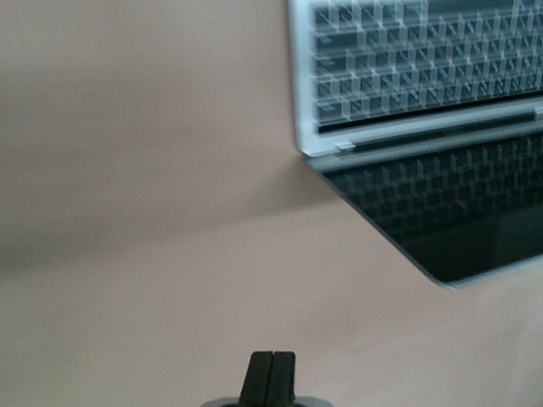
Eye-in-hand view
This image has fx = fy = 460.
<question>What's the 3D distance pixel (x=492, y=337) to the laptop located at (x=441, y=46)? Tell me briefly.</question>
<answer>Straight line: 423 mm.</answer>
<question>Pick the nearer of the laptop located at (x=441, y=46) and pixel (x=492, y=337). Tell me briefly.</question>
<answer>The laptop located at (x=441, y=46) is nearer the lens.</answer>
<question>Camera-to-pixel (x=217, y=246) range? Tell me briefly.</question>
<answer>420 mm or so.</answer>
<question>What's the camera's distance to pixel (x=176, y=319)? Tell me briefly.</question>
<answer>Approximately 441 mm.</answer>
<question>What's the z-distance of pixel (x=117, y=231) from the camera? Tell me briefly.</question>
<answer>Roughly 385 mm from the viewpoint.</answer>
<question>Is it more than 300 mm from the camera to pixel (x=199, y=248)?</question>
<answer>Yes.</answer>
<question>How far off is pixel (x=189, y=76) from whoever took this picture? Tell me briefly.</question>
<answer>349 mm from the camera.</answer>
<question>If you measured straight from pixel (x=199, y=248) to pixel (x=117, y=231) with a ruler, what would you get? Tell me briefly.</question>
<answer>The distance is about 71 mm.</answer>
